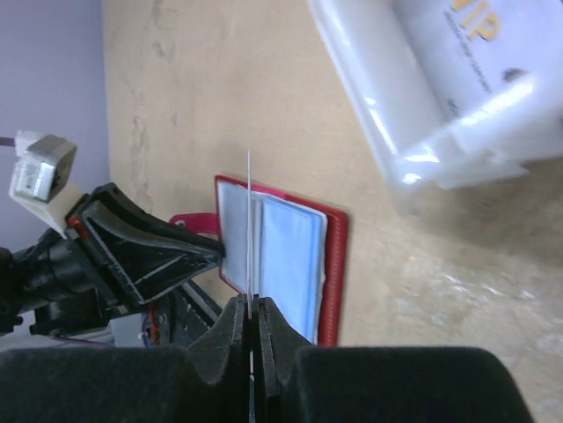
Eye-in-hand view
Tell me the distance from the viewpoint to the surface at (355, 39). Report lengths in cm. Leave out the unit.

16.1

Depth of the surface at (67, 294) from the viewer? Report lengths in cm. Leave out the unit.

32.7

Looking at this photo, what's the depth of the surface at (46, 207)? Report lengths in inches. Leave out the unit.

10.8

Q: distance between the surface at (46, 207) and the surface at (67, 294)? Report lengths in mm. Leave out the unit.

95

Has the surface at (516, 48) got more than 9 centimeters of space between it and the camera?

Yes

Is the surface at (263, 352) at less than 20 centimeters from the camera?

Yes

